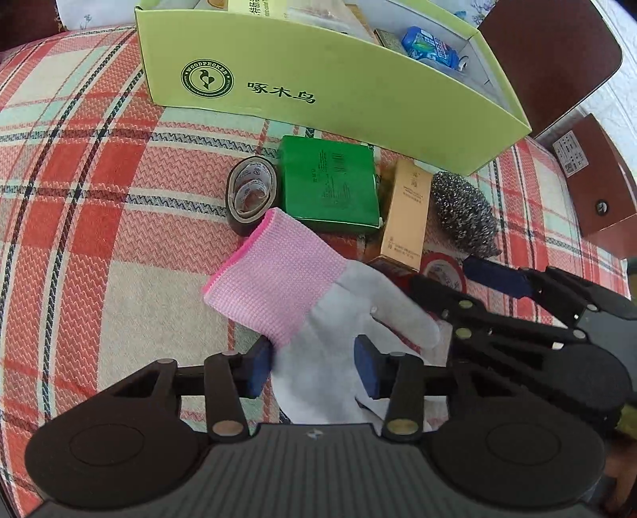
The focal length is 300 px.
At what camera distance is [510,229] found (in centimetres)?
24.8

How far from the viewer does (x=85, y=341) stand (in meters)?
0.129

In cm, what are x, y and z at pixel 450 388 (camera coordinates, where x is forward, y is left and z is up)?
(8.2, -4.4, -3.8)

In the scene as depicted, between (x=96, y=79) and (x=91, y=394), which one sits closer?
(x=91, y=394)

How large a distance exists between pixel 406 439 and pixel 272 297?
0.337 feet

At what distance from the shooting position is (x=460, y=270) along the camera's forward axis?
0.693 ft

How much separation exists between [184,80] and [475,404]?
221mm

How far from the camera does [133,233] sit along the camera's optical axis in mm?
151

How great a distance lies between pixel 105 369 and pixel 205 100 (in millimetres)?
182

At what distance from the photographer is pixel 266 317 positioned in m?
0.144

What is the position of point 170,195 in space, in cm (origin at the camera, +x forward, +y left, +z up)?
(16.1, 8.7, 4.5)

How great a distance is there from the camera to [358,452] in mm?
53

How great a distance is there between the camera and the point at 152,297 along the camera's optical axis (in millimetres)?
147

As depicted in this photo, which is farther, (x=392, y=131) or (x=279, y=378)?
(x=392, y=131)

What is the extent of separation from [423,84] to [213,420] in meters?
0.192

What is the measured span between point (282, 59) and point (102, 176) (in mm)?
134

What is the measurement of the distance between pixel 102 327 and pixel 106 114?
0.155 m

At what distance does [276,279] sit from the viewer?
0.149 metres

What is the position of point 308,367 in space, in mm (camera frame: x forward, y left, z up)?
(148, 3, -51)

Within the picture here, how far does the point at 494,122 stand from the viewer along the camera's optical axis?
0.528 ft
